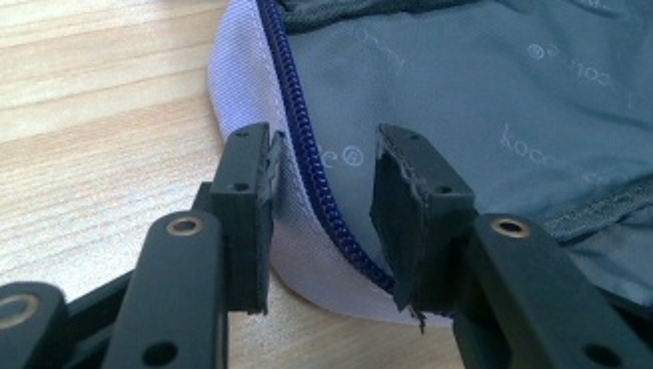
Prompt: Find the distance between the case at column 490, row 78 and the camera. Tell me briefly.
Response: Approximately 0.157 m.

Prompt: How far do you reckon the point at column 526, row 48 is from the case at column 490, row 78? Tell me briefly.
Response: roughly 0.025 m

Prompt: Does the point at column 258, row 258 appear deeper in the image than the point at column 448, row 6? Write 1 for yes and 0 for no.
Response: 0

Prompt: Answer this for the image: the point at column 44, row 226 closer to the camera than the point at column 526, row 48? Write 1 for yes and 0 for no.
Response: 1

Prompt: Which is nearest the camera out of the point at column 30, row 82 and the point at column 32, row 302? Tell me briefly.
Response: Going with the point at column 32, row 302.

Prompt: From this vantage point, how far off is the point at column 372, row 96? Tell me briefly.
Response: 0.135 m from the camera.

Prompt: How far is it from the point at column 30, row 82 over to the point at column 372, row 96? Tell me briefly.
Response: About 0.102 m apart.

